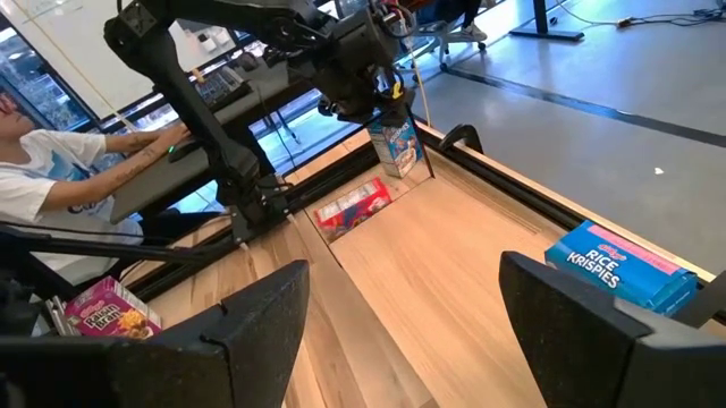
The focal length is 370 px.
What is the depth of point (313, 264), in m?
0.617
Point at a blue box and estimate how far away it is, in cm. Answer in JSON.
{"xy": [593, 254], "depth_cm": 23.7}
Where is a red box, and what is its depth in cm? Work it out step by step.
Pixel: (364, 202)
Opposite edges: (320, 228), (385, 190)
Span in pixels = √((385 - 320)² + (228 - 190)²) = 75 px
True span ≈ 12.1 cm
Depth = focal length × true span / span in pixels = 370 × 12.1 / 75 = 59.7 cm
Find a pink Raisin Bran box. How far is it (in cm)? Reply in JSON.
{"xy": [107, 312], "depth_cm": 57.7}
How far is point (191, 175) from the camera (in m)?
1.020
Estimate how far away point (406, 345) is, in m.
0.385
